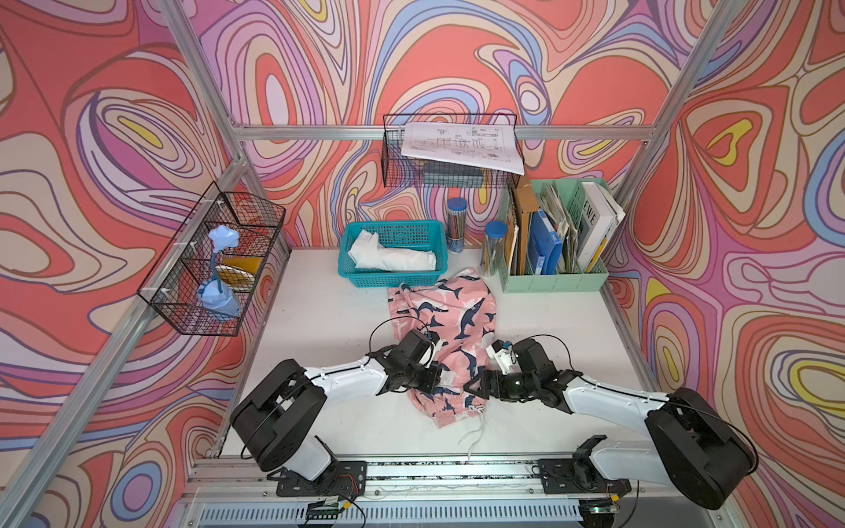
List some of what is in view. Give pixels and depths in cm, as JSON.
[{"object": "teal plastic basket", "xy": [373, 253], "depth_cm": 112.1}, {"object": "white folded cloth", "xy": [366, 252], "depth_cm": 111.7}, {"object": "white yellow book", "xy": [602, 214], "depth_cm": 94.4}, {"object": "blue lid pencil tube", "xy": [456, 220], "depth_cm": 110.9}, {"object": "black wire side basket", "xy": [216, 270], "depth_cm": 71.5}, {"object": "stack of worn papers", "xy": [570, 259], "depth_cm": 101.9}]
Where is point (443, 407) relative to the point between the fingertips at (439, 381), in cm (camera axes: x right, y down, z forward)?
1.0, 4.6, -6.4
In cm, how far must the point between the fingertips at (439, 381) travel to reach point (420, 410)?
9.0
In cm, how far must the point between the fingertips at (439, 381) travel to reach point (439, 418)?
9.4
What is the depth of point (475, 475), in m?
0.763
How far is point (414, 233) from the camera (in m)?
1.207
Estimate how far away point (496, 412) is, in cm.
85.1
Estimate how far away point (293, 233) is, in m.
1.206
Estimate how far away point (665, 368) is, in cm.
90.2
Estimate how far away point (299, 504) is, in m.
0.722
